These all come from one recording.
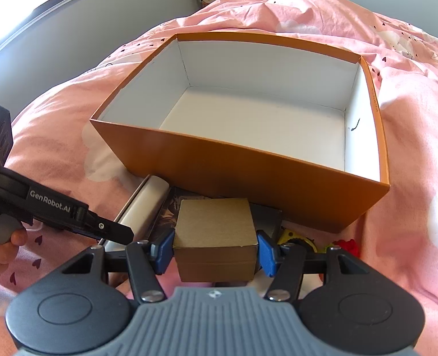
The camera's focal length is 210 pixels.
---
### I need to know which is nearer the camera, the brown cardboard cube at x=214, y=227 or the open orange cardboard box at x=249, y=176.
Measured from the camera, the closer of the brown cardboard cube at x=214, y=227 and the open orange cardboard box at x=249, y=176 is the brown cardboard cube.

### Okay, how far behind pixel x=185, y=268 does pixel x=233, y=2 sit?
Seen from the camera, pixel x=233, y=2 lies further off than pixel x=185, y=268 by about 575 millimetres.

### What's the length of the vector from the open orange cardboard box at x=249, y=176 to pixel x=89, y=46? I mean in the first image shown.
The straight-line distance between the open orange cardboard box at x=249, y=176 and pixel x=89, y=46 is 1487 millimetres.

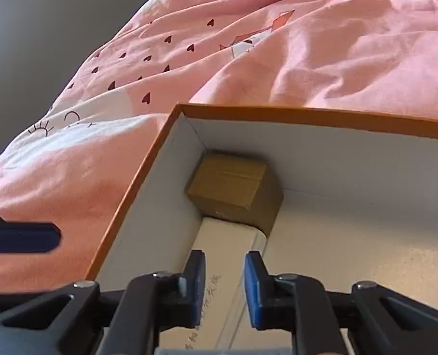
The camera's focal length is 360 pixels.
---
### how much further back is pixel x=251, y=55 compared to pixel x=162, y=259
Seen from the camera, pixel x=251, y=55 lies further off than pixel x=162, y=259 by about 103 millimetres.

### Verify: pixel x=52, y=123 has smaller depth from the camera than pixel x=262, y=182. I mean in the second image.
No.

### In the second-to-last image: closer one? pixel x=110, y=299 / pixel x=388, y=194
Of pixel x=110, y=299 and pixel x=388, y=194, the one in front from the camera's view is pixel x=110, y=299.

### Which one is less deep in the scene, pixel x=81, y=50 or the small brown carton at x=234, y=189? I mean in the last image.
Pixel x=81, y=50 and the small brown carton at x=234, y=189 differ in depth, and the closer of them is the small brown carton at x=234, y=189.

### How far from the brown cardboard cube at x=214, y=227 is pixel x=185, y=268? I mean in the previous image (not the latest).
The segment joining pixel x=185, y=268 and the brown cardboard cube at x=214, y=227 has a length of 32 millimetres.

